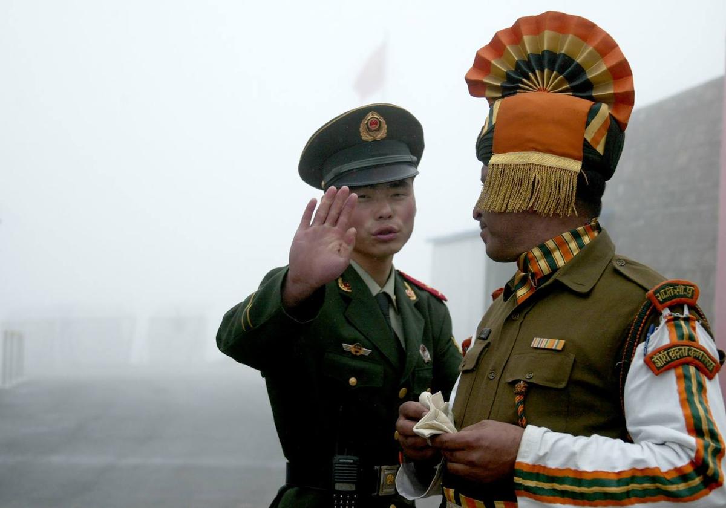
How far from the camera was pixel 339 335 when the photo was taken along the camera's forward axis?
6.70 feet

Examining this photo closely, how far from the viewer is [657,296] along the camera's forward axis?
4.17 ft

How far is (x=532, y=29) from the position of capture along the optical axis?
5.29 ft

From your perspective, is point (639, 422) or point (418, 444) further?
point (418, 444)

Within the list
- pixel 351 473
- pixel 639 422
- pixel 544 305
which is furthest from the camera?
pixel 351 473

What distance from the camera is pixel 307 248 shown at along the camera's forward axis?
1746 mm

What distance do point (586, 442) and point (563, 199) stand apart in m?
0.50

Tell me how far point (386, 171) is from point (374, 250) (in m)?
0.26

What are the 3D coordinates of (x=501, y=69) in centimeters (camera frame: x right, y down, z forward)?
(31, -42, 166)

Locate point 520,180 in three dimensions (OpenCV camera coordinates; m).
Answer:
(0.33, -0.15, 1.52)

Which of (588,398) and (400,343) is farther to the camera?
(400,343)

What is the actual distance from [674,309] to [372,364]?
0.95 metres

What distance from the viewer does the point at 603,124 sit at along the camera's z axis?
4.88 ft

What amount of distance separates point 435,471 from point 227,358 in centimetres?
820

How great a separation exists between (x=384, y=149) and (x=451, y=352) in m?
0.69

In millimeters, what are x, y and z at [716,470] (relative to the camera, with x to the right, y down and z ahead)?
(546, 334, 1135)

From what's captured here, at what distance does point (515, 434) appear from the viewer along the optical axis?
1298 millimetres

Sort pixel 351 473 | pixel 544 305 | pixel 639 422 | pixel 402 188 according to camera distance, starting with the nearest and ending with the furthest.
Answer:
pixel 639 422 → pixel 544 305 → pixel 351 473 → pixel 402 188

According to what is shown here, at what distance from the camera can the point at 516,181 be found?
153 cm

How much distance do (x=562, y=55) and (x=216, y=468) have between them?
3976mm

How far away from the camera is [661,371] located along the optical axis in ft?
3.89

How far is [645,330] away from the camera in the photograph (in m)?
1.28

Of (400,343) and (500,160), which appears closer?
(500,160)
